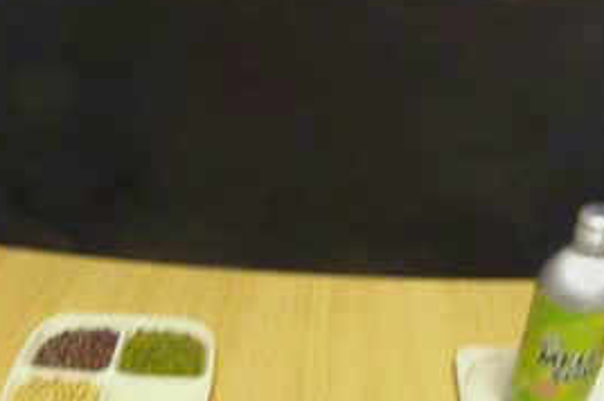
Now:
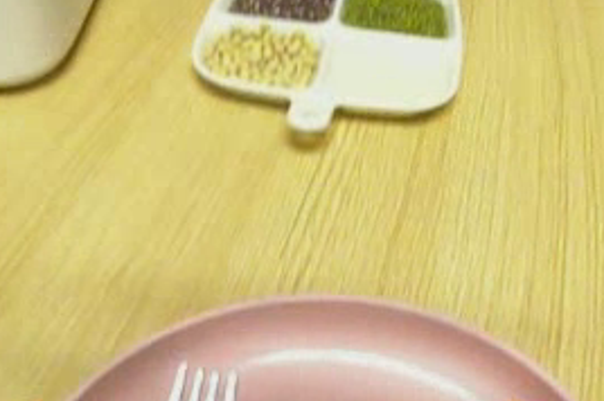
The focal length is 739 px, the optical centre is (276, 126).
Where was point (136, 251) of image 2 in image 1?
out of view
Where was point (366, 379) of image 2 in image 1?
out of view
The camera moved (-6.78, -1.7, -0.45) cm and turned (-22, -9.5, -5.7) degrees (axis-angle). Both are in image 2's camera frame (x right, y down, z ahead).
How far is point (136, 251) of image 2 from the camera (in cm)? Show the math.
In image 1: out of view, so can't triangulate
Depth by eye: about 34.0 cm
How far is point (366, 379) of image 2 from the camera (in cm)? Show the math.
In image 1: out of view, so can't triangulate
Depth by eye: about 27.7 cm
